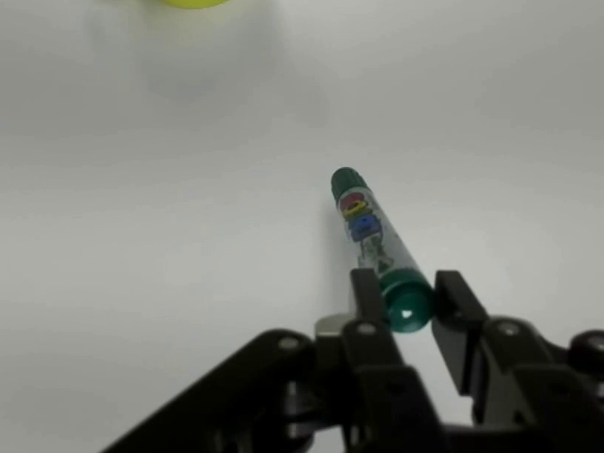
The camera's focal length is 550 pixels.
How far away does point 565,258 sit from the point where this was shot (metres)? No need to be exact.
0.27 metres
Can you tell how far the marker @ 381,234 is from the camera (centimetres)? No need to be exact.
19 centimetres
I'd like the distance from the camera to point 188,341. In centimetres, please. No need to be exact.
29 centimetres
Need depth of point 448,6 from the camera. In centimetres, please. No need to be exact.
33 centimetres
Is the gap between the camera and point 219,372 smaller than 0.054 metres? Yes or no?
No
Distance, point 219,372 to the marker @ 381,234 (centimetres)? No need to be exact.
10 centimetres
